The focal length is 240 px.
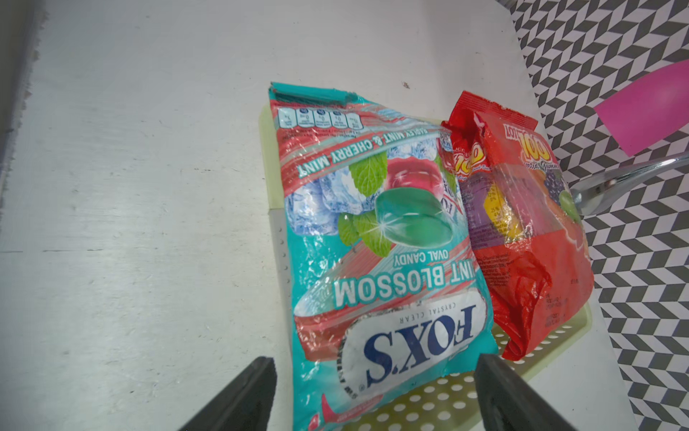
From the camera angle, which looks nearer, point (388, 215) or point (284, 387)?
point (388, 215)

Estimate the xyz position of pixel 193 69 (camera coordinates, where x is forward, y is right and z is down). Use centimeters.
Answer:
(21.2, -14.7, -12.8)

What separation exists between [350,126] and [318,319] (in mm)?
101

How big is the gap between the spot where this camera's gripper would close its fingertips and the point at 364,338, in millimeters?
14

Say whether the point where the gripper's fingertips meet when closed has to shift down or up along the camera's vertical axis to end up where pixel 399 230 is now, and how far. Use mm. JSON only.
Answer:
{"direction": "up", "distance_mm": 48}

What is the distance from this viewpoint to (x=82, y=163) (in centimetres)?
16.2

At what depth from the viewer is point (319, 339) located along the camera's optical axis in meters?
0.103

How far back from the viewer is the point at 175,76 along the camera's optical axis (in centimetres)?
20.3

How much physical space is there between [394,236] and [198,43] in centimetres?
24.8

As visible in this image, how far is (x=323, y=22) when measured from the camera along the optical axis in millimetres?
302

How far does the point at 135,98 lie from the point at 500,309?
0.309 m

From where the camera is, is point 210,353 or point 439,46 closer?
point 210,353

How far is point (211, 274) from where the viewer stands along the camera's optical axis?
17.8 cm

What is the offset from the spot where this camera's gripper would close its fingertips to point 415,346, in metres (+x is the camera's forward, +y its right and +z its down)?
(0.023, 0.026, 0.005)

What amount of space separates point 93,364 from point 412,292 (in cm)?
19.0

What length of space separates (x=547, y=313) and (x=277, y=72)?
308 millimetres

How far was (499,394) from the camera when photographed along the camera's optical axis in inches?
2.90

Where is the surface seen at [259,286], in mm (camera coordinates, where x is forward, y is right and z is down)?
(191, -79, 46)

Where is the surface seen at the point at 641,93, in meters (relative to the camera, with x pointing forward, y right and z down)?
(0.287, 0.337, -0.149)

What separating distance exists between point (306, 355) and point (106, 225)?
165 millimetres

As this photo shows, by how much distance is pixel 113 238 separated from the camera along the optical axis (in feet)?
0.522

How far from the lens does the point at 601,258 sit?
16.66 inches

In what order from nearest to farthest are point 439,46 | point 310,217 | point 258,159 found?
point 310,217 → point 258,159 → point 439,46

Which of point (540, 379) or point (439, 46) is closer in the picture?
point (540, 379)

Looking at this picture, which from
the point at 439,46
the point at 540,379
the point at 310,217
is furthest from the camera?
the point at 439,46

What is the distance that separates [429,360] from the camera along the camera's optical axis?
12.1 cm

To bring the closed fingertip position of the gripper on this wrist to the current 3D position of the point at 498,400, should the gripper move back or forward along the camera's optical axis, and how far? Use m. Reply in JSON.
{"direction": "back", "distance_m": 0.021}
